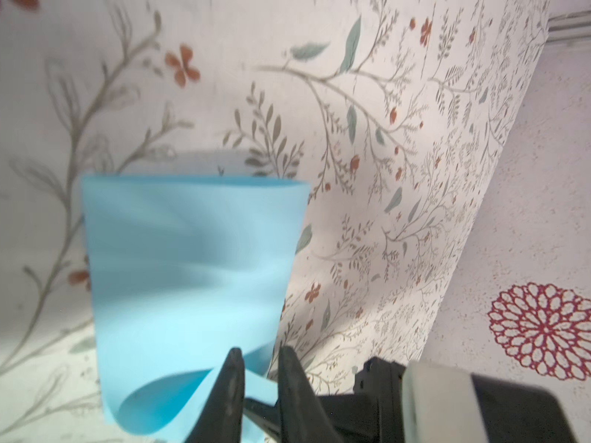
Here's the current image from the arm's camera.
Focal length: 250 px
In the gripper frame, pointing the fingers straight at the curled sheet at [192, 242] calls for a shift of 2.9 centimetres left and 3.2 centimetres up.
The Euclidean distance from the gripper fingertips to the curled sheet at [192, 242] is 5.2 centimetres.
